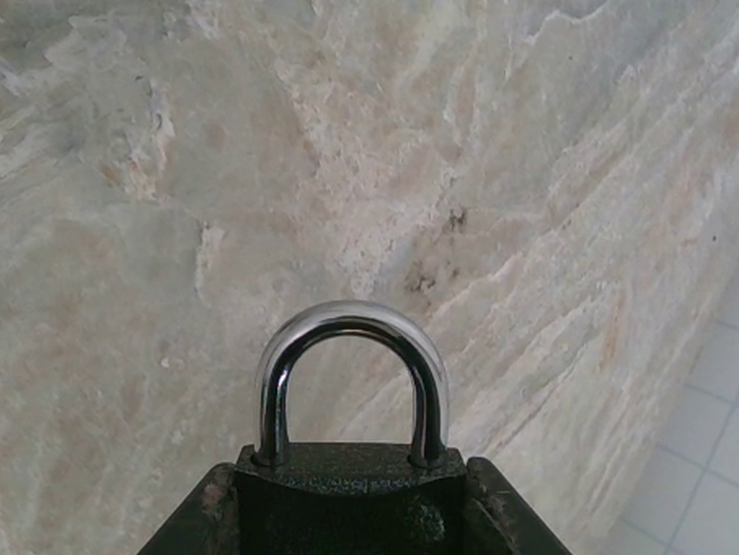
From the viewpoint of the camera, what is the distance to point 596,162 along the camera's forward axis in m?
0.357

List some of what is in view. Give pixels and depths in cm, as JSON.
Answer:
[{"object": "tabletop", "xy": [144, 208], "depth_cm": 18.7}]

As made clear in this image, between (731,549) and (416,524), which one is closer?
(416,524)

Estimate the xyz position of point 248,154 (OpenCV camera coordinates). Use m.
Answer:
(-0.039, -0.040, 0.206)

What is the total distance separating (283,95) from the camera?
209 millimetres

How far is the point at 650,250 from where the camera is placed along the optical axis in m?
0.439

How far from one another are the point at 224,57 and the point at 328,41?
4.1cm

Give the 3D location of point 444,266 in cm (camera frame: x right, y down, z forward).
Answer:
(3.4, -0.5, 29.2)

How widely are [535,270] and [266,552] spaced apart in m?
0.279

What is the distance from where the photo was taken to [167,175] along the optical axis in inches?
7.43

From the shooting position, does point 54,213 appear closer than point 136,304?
Yes

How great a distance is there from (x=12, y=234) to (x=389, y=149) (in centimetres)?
13.8

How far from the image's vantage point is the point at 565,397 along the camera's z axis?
415 millimetres

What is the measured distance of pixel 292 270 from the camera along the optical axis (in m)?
0.233

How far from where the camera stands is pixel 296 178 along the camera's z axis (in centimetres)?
22.2

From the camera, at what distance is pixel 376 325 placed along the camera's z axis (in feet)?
0.305

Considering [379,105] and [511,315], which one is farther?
[511,315]

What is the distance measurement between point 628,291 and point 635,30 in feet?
0.556
